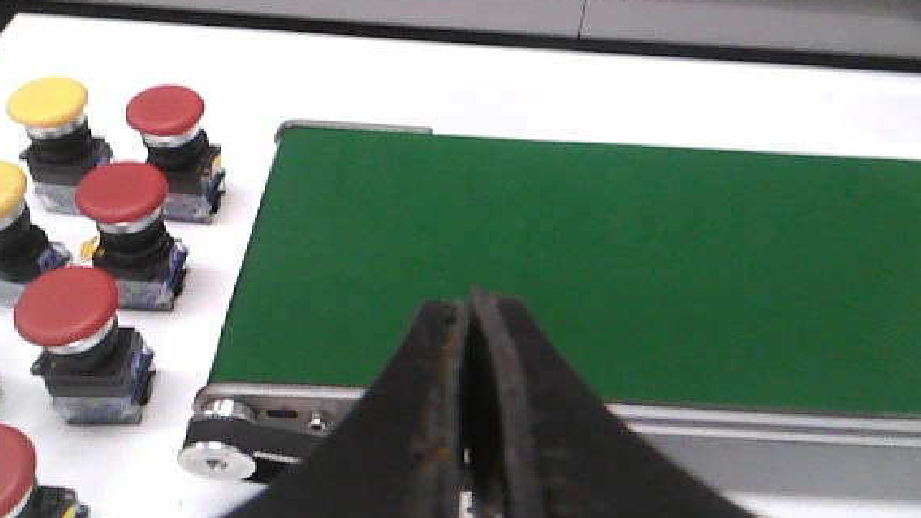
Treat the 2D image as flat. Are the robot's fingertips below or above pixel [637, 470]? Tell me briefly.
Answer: In the 2D image, the robot's fingertips are above pixel [637, 470].
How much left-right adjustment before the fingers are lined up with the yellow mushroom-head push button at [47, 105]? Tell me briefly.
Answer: My estimate is 203 mm to the left.
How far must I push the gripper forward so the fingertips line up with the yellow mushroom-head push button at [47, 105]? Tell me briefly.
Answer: 286 mm along the approach axis.
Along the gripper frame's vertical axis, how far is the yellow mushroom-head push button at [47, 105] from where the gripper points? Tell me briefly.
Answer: Move 35 mm down.
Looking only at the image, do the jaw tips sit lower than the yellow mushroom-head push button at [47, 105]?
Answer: Yes.
